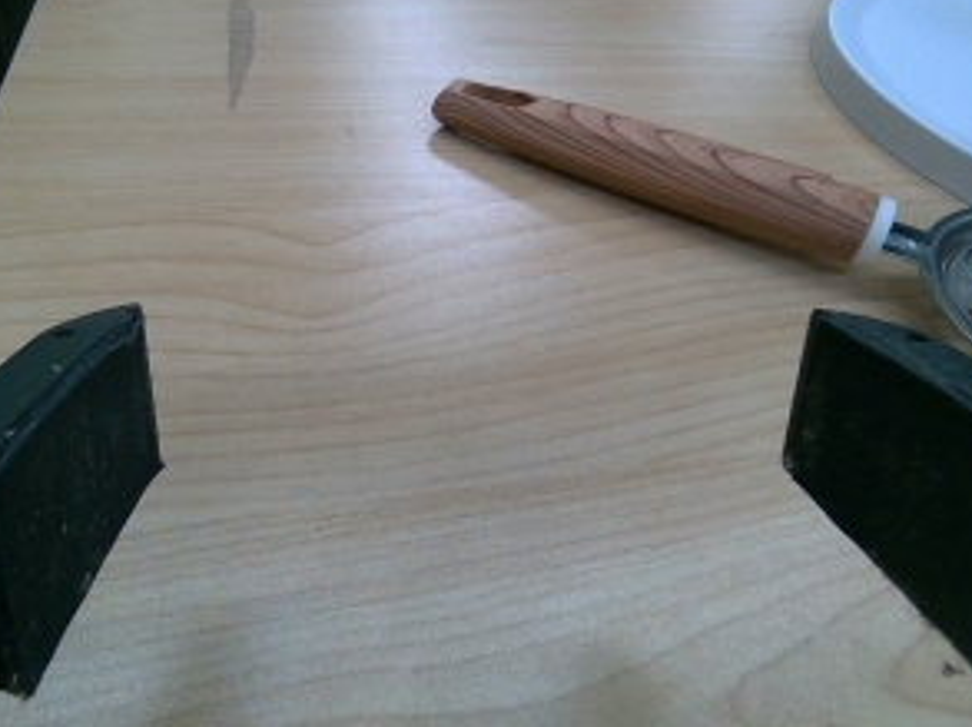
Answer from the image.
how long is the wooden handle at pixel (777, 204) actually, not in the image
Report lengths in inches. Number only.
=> 4.8
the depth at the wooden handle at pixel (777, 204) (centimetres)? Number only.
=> 17.5
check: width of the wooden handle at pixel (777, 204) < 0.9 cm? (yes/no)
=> no
